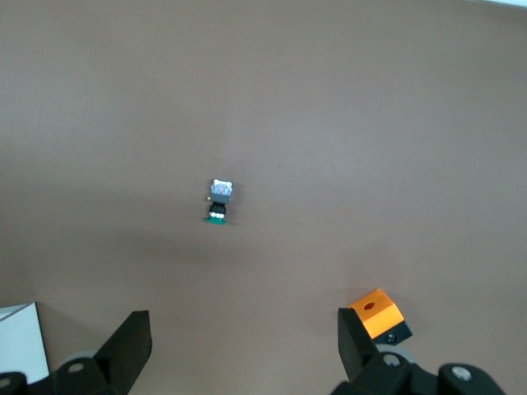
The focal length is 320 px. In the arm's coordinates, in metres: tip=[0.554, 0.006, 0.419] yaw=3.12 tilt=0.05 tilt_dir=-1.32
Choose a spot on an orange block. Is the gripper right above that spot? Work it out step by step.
Orange block: pixel (380, 314)
Going straight down, the gripper lands at: (260, 216)
Gap right in the image ≈ 0.197 m
Gap up in the image ≈ -0.158 m
Image right, in the arm's axes = (cos(yaw), sin(yaw)) = (cos(3.12), sin(3.12)) = (-1.000, 0.022)
Image up, in the arm's axes = (-sin(yaw), cos(yaw)) = (-0.022, -1.000)
Move = gap right × image right + gap up × image up = 0.197 × (-1.000, 0.022) + (-0.158) × (-0.022, -1.000) = (-0.194, 0.162) m
Goal = tip + move = (0.554, 0.006) + (-0.194, 0.162) = (0.360, 0.168) m
Distance to move = √((-0.194)² + 0.162²) = 0.253 m
Lined up (within 0.02 m)? 0.253 ≥ 0.02, so no
